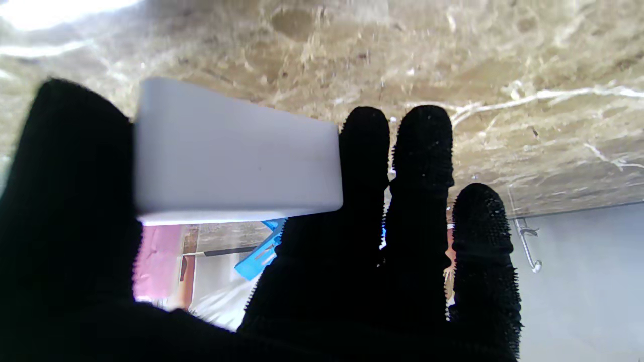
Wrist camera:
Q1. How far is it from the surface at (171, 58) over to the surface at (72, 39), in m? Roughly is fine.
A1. 0.04 meters

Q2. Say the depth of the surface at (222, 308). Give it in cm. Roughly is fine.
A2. 75 centimeters

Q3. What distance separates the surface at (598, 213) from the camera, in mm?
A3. 602 millimeters

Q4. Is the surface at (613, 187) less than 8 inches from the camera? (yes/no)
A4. no

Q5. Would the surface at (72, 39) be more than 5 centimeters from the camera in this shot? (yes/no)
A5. yes

